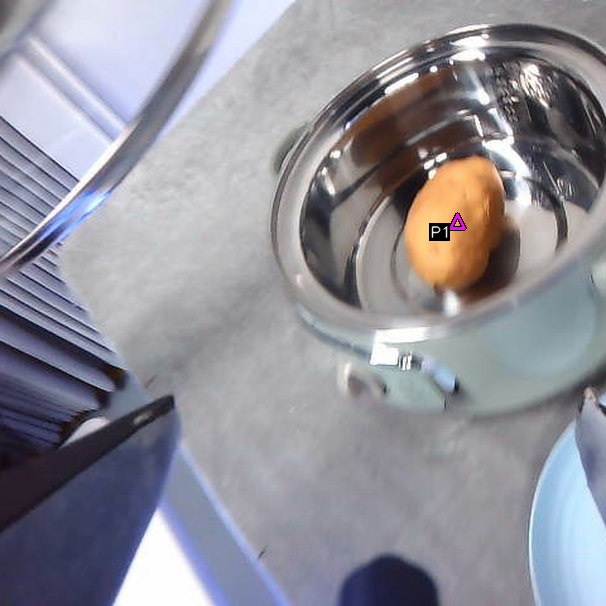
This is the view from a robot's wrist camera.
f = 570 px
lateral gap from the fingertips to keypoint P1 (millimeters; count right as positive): 51
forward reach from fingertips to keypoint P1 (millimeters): 244
